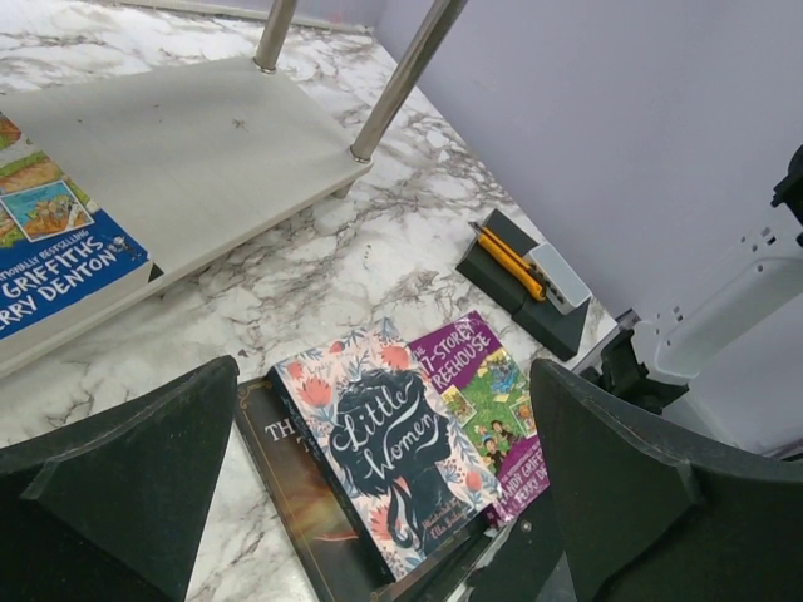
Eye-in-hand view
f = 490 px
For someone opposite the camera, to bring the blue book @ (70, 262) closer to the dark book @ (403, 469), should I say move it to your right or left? Left
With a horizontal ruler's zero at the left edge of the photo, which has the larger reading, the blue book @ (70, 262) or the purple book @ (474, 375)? The purple book
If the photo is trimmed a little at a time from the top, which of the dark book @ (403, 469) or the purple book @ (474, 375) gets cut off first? The purple book
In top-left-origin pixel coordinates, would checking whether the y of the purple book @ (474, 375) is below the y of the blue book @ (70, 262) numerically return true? No
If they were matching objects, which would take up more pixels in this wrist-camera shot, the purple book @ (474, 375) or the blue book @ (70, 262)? The blue book
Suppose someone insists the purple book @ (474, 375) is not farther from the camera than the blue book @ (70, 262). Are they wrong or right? Wrong
